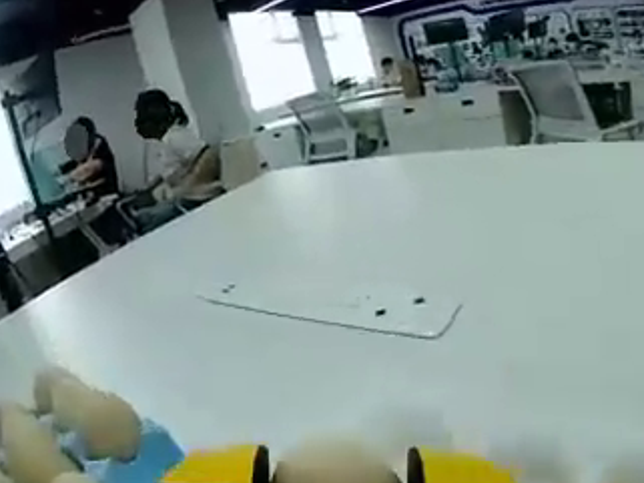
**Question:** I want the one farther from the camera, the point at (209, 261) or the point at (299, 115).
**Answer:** The point at (299, 115).

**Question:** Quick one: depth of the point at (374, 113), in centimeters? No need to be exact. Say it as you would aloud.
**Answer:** Two hundred eighty-five centimetres.

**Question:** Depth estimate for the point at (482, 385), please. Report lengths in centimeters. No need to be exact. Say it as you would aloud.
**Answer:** Twenty-three centimetres.

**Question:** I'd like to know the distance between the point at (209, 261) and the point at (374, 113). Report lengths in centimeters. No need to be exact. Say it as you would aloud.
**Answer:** Two hundred fifty centimetres.

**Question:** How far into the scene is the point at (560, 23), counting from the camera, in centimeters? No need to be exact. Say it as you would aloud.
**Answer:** Four hundred fifty-six centimetres.

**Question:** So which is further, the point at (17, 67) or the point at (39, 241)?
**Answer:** The point at (17, 67).

